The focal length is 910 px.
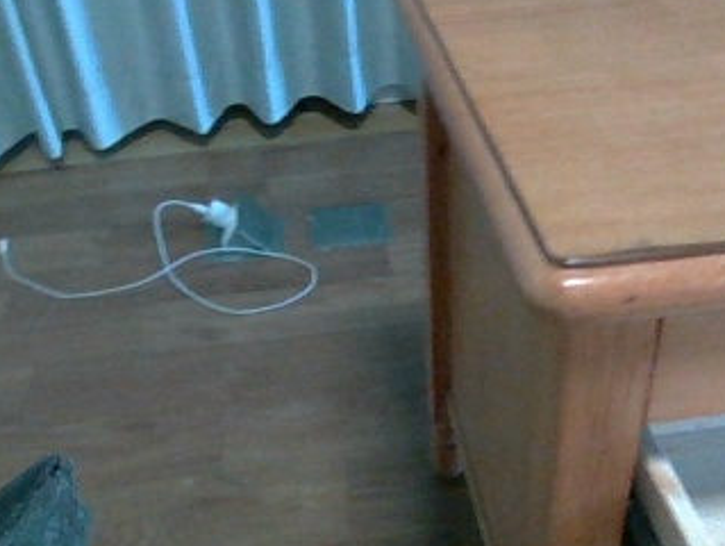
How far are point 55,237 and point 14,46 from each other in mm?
317

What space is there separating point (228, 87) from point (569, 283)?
134.2 cm

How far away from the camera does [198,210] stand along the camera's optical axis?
4.498ft

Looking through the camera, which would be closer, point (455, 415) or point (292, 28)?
point (455, 415)

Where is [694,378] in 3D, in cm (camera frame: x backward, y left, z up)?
(-37.2, -13.7, -4.4)

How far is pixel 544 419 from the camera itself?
398 mm

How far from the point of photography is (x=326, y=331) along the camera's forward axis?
1.152 metres

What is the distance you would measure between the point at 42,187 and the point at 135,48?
28.0cm

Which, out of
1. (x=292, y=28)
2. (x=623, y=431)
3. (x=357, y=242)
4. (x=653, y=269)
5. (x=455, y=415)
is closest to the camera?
(x=653, y=269)

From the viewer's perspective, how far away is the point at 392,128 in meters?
1.635

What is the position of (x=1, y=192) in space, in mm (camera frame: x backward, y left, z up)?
(-1519, 606, 135)

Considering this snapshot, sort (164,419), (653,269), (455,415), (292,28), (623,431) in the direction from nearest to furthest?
1. (653,269)
2. (623,431)
3. (455,415)
4. (164,419)
5. (292,28)

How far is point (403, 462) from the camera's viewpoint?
95.3 cm

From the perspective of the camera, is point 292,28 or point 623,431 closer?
point 623,431

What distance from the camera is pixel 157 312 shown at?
1.206 metres

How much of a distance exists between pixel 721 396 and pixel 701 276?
0.079 meters

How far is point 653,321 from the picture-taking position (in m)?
0.348

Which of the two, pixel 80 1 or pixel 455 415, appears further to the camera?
pixel 80 1

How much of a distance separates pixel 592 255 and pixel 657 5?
296 mm

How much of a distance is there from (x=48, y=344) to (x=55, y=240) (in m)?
0.270

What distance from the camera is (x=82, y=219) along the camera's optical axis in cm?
143.0

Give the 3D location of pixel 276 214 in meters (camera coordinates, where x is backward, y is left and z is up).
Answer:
(-1.403, 0.133, 0.088)

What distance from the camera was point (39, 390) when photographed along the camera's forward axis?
3.554ft
